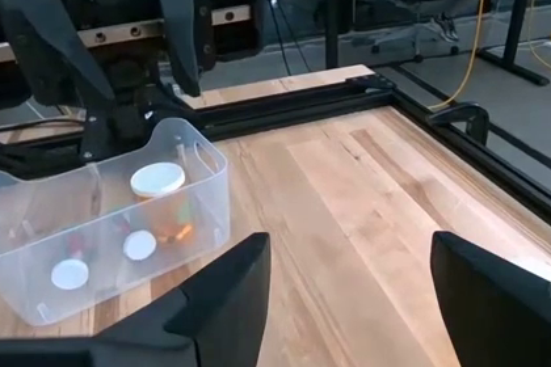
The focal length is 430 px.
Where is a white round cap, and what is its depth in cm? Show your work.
Position in the image: (158, 180)
Edges: (132, 186), (184, 173)
Apparent size = sqrt((184 - 132)^2 + (186 - 173)^2) = 54 px
True size ≈ 4.4 cm
Distance = focal length * true size / apparent size = 430 * 4.4 / 54 = 35.0 cm
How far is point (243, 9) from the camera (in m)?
0.269
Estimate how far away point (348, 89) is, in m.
0.659
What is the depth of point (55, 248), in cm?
29.5
